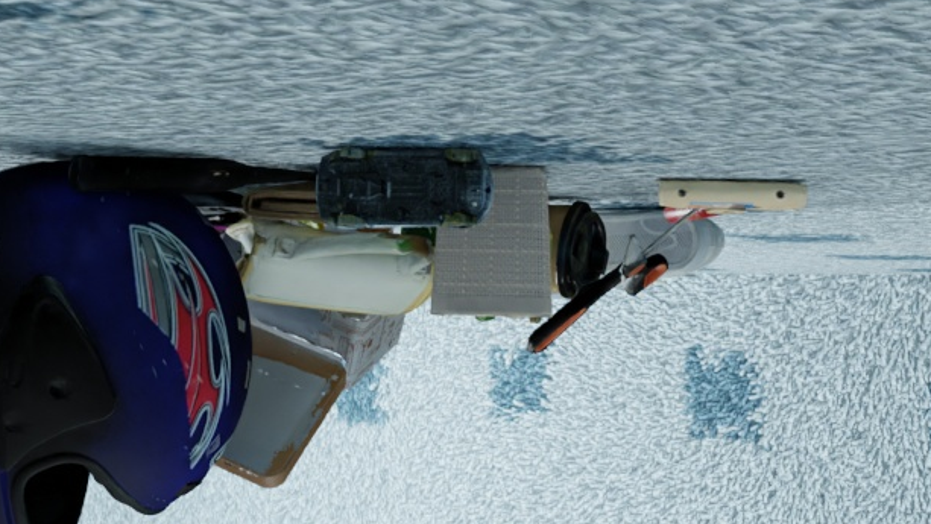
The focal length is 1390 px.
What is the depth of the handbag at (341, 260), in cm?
111.2
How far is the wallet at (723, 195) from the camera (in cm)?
112.1
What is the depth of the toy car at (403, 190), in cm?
93.3
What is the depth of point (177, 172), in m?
0.996
